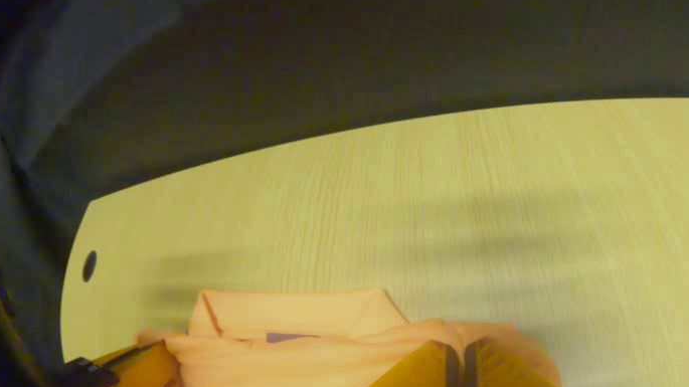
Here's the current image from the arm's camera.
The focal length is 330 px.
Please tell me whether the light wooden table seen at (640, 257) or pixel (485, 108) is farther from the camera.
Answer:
Pixel (485, 108).
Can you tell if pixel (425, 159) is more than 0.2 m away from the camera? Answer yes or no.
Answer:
Yes.
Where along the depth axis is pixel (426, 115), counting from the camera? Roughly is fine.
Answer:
0.39 m.
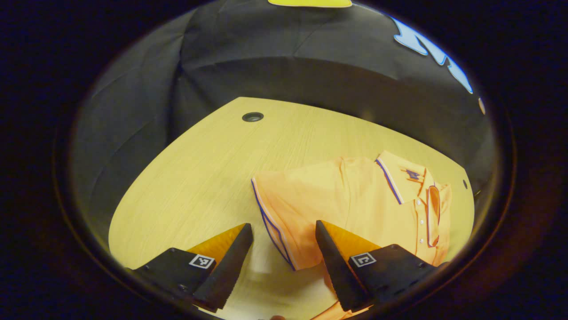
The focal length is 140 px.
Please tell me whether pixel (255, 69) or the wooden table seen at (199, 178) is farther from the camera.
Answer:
Pixel (255, 69).
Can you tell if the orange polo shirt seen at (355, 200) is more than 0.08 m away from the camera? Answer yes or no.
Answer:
Yes.
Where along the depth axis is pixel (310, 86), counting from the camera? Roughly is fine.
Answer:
0.39 m.
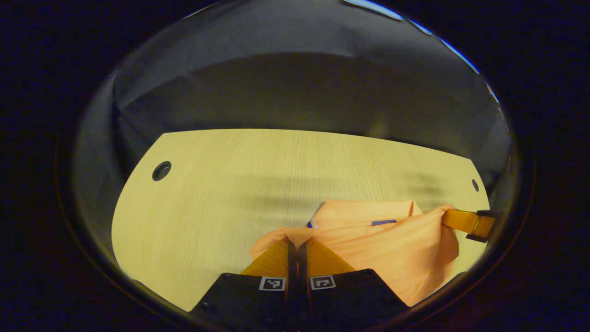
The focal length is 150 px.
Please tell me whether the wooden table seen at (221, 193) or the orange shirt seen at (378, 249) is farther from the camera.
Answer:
The wooden table.
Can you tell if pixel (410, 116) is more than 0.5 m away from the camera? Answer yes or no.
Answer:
No.
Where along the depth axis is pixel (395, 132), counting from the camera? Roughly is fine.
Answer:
0.29 m.
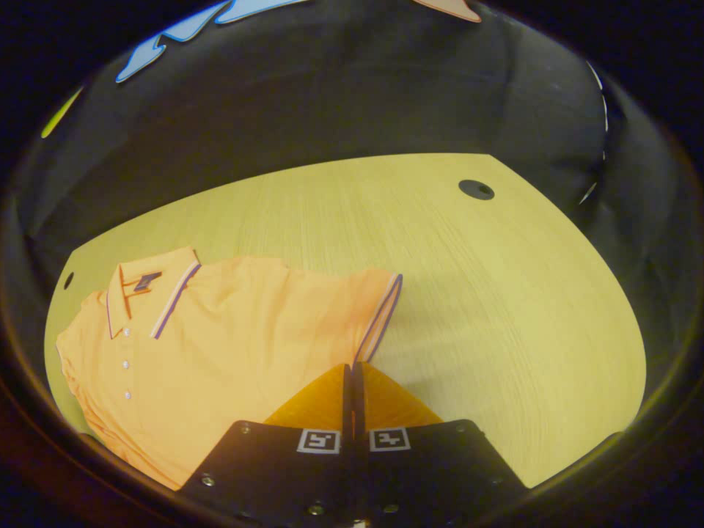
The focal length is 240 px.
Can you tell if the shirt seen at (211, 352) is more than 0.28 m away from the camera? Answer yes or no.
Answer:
No.
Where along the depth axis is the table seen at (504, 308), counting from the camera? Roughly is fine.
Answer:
0.17 m.
